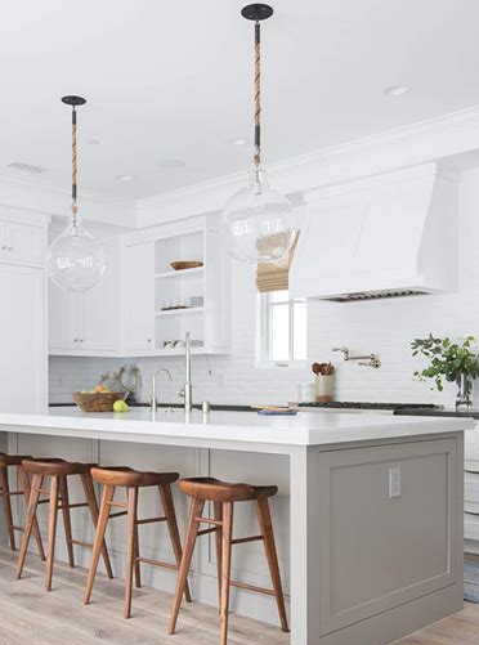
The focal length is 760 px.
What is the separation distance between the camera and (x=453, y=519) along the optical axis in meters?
3.59

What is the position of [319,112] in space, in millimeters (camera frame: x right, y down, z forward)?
(535, -1395, 5083)

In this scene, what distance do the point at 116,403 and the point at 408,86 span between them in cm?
259

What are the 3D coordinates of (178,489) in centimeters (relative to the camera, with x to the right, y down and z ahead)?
(-31, 86, 391)

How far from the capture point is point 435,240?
544cm

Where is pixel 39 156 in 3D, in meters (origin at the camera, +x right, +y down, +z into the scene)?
(-1.57, -1.31, 5.99)

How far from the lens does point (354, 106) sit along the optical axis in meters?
4.96

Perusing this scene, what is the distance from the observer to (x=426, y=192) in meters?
5.40

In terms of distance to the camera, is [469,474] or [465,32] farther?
[469,474]

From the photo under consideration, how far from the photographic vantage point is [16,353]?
21.7ft

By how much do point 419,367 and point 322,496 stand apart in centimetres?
315

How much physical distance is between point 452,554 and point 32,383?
14.0ft

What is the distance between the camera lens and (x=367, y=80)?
14.9ft

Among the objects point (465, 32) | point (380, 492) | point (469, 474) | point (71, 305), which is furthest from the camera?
point (71, 305)

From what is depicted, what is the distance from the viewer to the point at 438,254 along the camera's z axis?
17.9 ft

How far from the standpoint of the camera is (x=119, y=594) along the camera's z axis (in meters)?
3.89

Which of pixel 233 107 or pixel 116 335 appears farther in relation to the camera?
pixel 116 335

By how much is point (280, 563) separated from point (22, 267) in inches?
167

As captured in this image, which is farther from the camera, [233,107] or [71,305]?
[71,305]

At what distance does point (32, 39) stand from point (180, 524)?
2621 millimetres

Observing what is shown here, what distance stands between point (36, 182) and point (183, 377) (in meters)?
2.47

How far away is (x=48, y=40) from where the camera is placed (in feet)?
13.0

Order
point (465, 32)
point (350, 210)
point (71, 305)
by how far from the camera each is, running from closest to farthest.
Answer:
point (465, 32) < point (350, 210) < point (71, 305)
